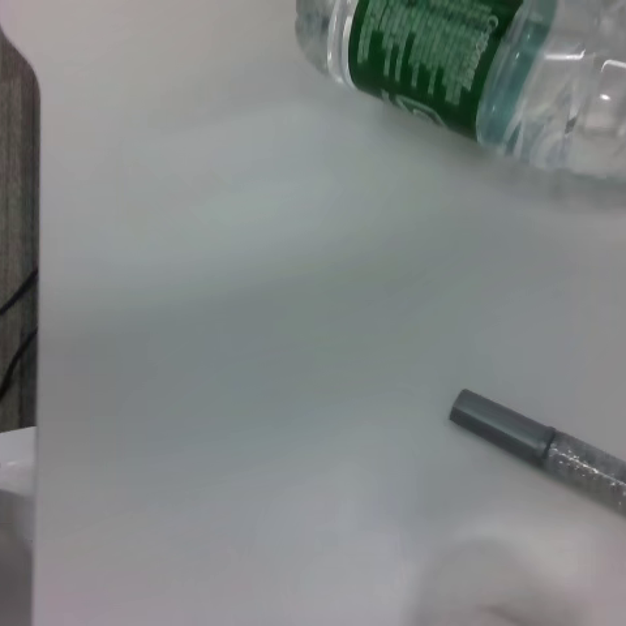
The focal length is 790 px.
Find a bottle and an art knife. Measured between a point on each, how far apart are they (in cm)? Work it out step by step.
Bottle: pixel (523, 67), depth ≈ 25.6 cm
Art knife: pixel (601, 462), depth ≈ 25.0 cm
Offset in the image plane ≈ 12.8 cm
Depth offset = 25.6 − 25.0 = 0.6 cm
Total distance = √(offset in the image plane² + depth offset²) = √(12.8² + 0.6²) = 12.8 cm
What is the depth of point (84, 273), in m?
0.33
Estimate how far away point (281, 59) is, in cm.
34.3
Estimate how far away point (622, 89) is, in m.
0.26
